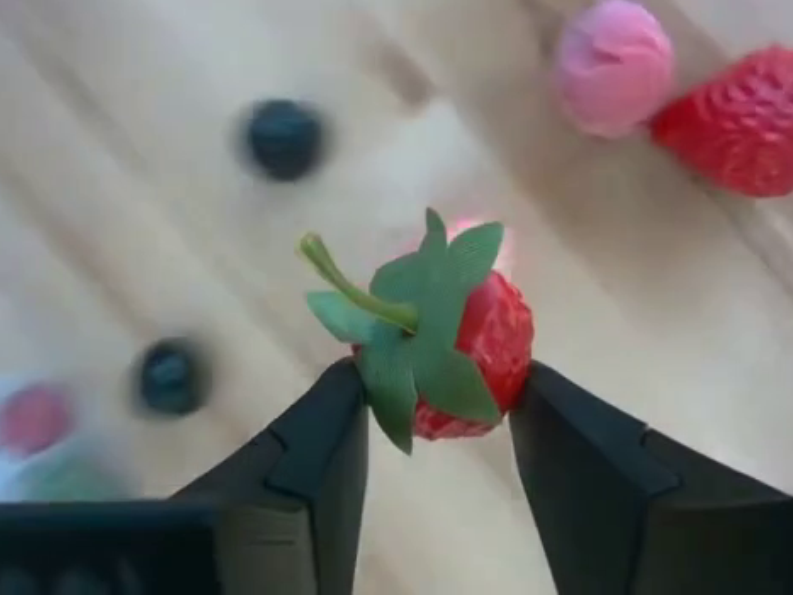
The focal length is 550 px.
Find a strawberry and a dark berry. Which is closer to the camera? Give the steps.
Strawberry: pixel (770, 119), depth ≈ 11.2 cm
Dark berry: pixel (284, 135), depth ≈ 14.6 cm
Depths: 11.2 < 14.6
Closer to the camera: strawberry
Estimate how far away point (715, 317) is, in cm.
15.2
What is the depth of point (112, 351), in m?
0.20
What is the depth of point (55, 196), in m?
0.19
